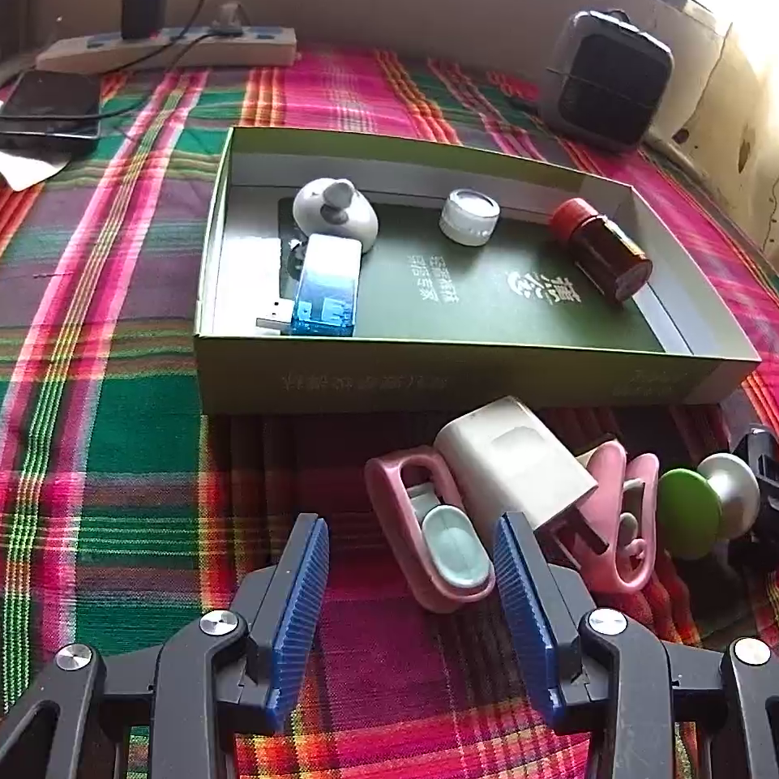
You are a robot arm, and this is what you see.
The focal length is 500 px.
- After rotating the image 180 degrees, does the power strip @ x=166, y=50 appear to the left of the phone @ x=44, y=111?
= yes
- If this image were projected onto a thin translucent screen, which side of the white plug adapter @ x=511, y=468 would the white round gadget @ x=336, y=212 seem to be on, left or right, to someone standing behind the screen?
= right
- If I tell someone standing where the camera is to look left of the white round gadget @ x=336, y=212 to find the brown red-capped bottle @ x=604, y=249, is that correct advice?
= no
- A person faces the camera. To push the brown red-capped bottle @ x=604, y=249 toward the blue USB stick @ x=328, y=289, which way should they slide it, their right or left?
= right
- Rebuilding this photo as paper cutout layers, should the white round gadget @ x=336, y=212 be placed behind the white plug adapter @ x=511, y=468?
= yes
